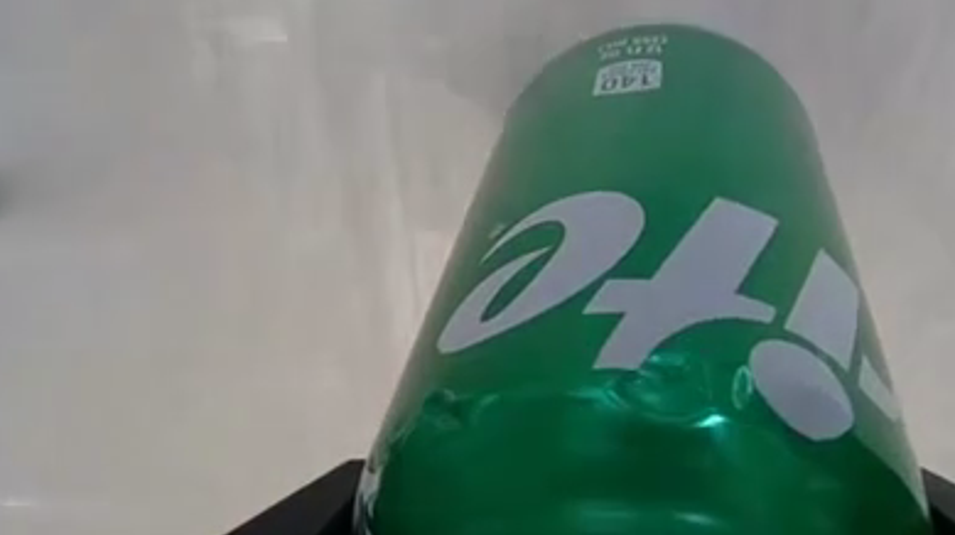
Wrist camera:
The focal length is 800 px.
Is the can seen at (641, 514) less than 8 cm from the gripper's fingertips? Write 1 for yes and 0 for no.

1

